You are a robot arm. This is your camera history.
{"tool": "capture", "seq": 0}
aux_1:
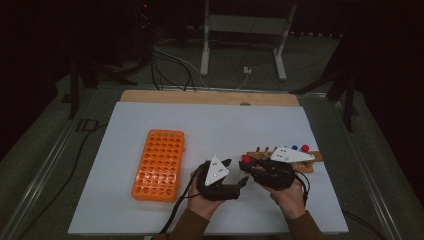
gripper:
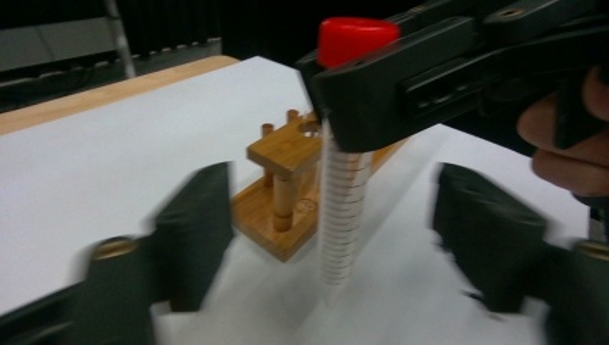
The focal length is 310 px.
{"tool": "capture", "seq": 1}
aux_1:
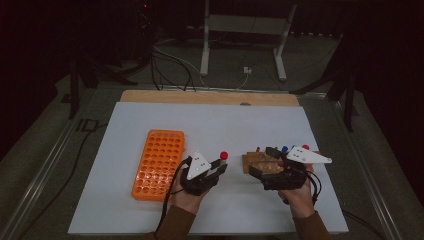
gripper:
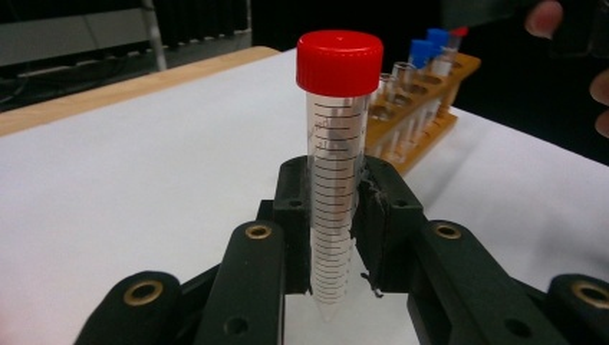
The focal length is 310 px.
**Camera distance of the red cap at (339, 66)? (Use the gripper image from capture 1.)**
~62 millimeters

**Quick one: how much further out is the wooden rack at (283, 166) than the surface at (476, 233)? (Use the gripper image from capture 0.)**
~82 millimeters

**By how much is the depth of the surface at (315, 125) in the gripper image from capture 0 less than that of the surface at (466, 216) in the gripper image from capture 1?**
64 millimeters

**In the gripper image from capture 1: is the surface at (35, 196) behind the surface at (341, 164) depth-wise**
yes

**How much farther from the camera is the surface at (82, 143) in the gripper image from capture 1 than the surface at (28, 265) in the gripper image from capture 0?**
101 millimeters

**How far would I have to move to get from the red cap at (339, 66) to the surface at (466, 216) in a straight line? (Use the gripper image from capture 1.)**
~258 millimeters

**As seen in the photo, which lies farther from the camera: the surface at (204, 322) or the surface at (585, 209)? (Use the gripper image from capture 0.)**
the surface at (585, 209)

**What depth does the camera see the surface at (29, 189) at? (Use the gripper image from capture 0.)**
~263 millimeters

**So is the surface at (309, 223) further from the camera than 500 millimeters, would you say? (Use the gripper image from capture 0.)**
no

